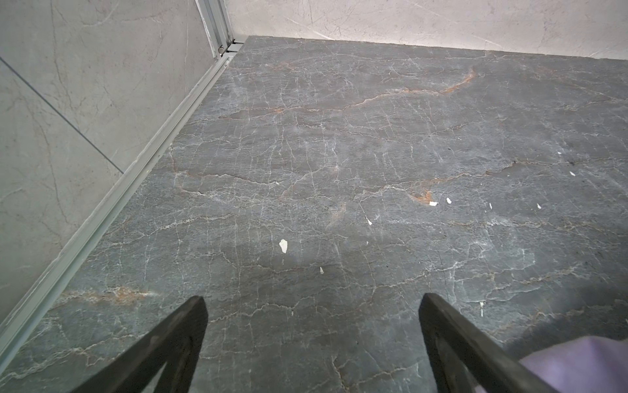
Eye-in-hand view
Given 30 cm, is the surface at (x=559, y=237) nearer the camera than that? Yes.
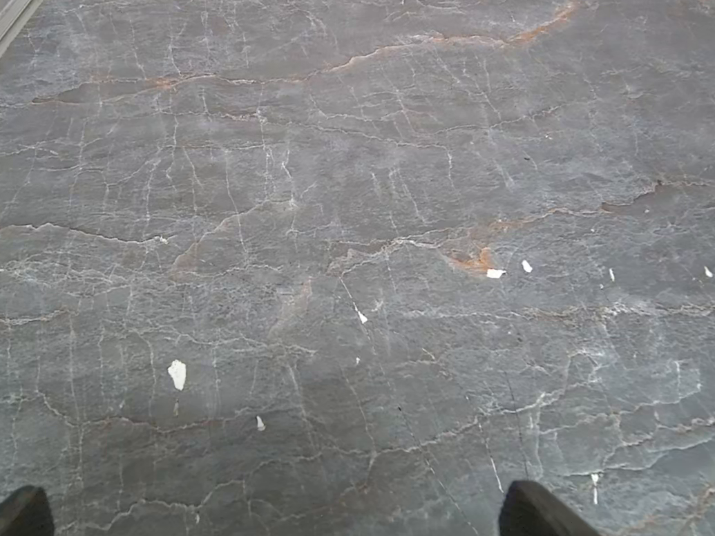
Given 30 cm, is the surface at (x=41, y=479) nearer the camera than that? Yes.
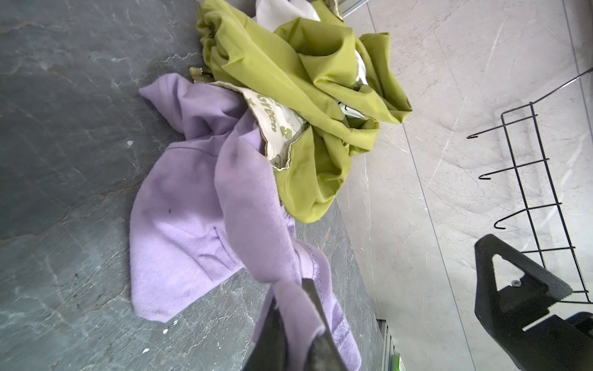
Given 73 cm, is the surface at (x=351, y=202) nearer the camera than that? Yes.
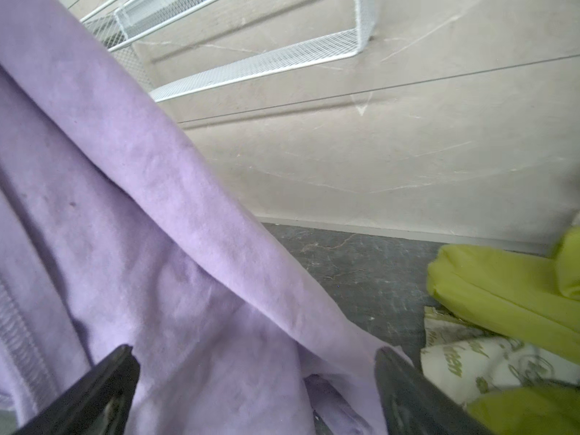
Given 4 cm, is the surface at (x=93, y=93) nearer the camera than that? No.
